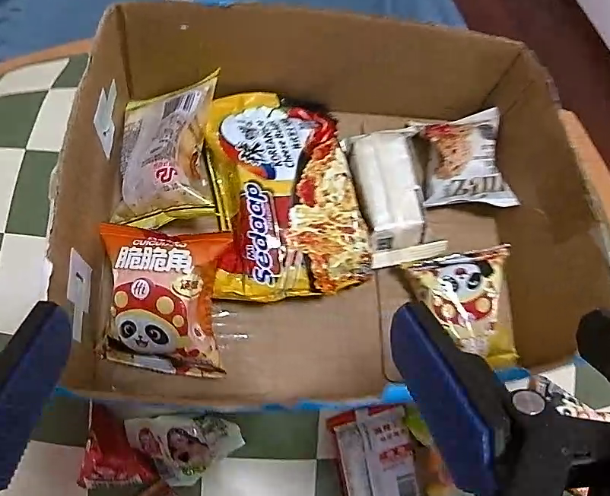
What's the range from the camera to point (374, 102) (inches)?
approx. 15.2 inches
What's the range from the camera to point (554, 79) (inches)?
approx. 64.2 inches
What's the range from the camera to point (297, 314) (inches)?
approx. 12.9 inches
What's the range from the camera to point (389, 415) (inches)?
approx. 12.7 inches
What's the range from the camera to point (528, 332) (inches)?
approx. 13.5 inches
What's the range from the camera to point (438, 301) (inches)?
approx. 12.7 inches
